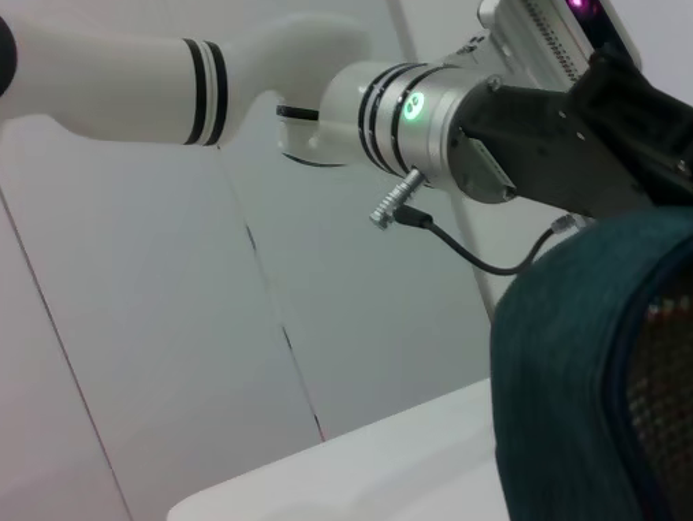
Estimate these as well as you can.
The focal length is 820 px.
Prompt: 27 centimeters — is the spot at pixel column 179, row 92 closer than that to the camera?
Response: No.

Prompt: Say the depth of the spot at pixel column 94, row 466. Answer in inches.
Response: 57.3 inches.

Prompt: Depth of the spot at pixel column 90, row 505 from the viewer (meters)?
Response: 1.459 meters.

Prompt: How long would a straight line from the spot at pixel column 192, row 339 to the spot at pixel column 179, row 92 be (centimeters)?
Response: 105.6 centimeters.

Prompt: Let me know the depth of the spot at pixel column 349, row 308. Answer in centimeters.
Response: 145.7 centimeters.

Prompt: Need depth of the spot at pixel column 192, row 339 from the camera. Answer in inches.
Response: 57.1 inches.

